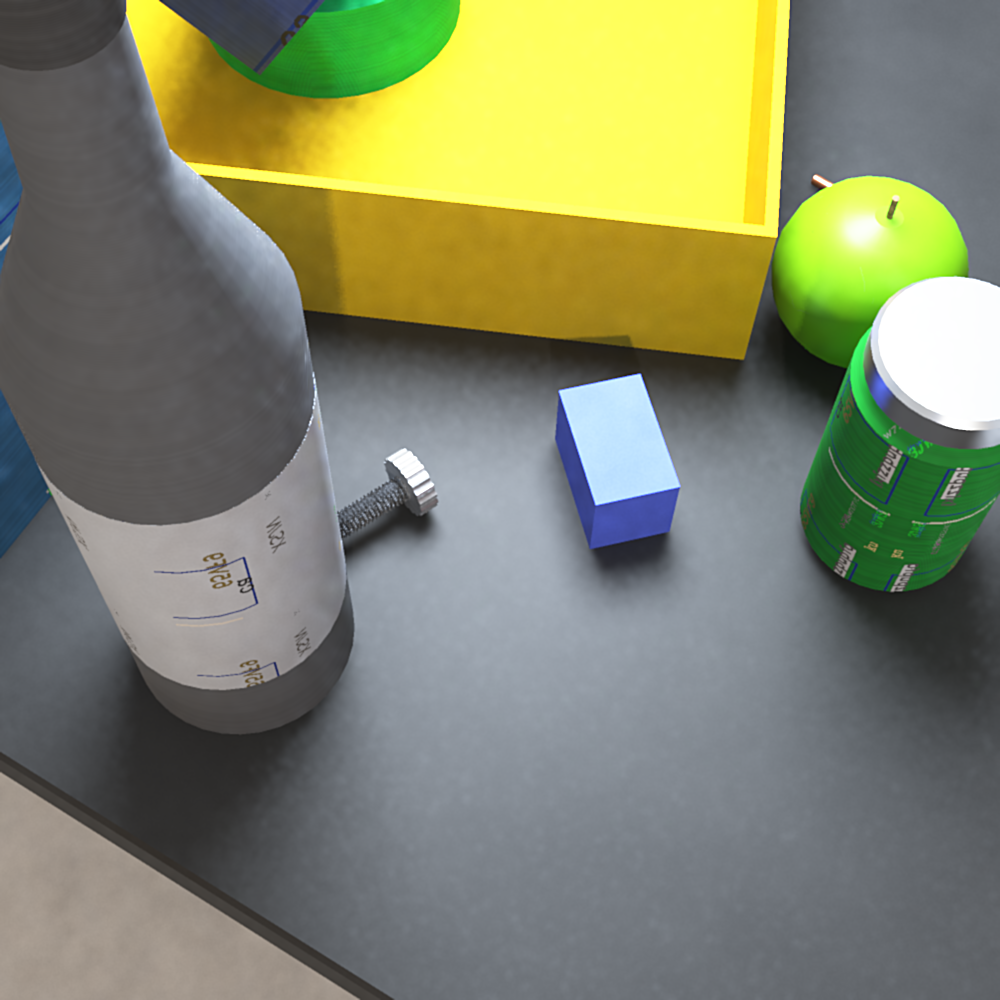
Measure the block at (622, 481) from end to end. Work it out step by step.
True size: about 5.7 cm
Edge pixels: (592, 384), (640, 537)
Apparent size = sqrt((640 - 592)^2 + (537 - 384)^2) = 160 px
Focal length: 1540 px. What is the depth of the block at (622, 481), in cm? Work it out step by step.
Distance = focal length * true size / apparent size = 1540 * 5.7 / 160 = 54.9 cm
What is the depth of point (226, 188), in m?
0.546
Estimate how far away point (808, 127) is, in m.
0.654
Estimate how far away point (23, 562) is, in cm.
55.0
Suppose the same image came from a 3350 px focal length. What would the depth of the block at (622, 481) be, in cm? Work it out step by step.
Distance = focal length * true size / apparent size = 3350 * 5.7 / 160 = 119.3 cm
